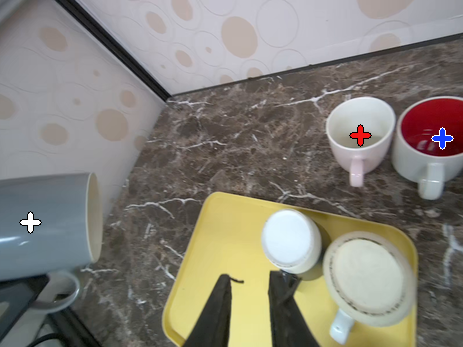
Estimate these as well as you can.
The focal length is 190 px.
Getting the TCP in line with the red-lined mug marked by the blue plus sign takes 11.3 inches to the right and 0.0 inches up.
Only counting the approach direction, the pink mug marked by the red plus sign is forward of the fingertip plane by 9.5 inches.
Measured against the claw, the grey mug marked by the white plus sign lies left.
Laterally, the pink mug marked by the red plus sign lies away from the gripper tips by 7.2 inches to the right.
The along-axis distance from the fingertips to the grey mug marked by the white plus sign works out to 2.3 inches.
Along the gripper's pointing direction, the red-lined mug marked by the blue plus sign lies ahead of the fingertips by 8.3 inches.
